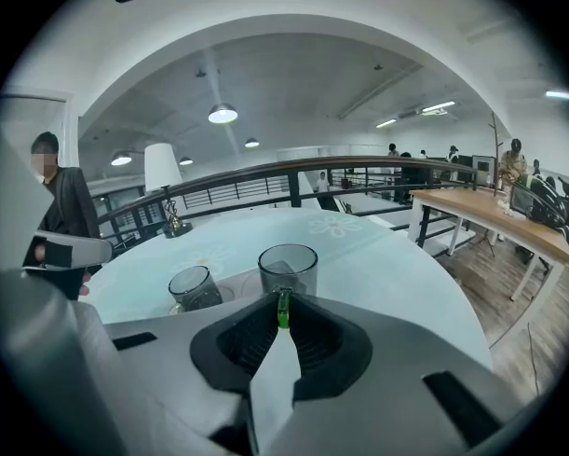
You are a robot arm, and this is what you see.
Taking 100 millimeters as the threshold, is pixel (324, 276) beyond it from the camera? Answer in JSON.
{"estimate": true}

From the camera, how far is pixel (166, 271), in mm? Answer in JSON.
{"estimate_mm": 272}

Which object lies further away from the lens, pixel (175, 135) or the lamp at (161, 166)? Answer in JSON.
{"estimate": "pixel (175, 135)"}

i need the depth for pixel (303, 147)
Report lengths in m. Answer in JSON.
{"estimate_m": 5.21}

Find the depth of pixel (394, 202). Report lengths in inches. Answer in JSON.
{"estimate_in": 106}

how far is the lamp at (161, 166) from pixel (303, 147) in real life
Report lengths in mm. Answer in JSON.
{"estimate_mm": 5789}

